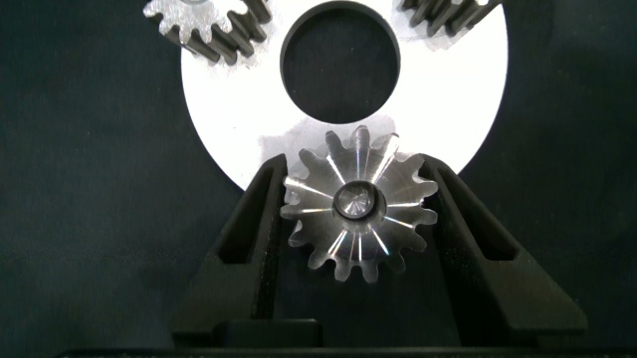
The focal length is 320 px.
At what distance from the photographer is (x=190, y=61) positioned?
0.133 meters

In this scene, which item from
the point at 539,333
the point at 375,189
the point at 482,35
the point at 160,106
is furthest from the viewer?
the point at 160,106

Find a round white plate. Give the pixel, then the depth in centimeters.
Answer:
[239, 109], 13.5 centimeters

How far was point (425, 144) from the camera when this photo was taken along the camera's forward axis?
5.11 inches

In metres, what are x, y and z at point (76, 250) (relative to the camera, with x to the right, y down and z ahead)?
(-0.122, 0.035, 0.158)

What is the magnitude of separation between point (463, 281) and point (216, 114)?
0.111 metres

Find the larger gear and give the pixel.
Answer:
(359, 203)

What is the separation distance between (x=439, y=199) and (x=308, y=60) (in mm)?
83

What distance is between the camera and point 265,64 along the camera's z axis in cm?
13.3

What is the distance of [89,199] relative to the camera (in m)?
0.155

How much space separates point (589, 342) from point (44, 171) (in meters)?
0.268

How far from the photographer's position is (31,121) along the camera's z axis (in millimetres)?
153

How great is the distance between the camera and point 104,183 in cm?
15.4

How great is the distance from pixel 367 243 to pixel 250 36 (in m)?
0.091

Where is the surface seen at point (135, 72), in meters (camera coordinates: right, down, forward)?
(-0.086, -0.049, 0.147)

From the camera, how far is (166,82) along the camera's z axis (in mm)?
146

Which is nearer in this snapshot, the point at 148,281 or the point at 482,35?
the point at 482,35

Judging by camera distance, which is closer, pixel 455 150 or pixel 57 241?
pixel 455 150

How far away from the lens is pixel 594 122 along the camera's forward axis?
137mm
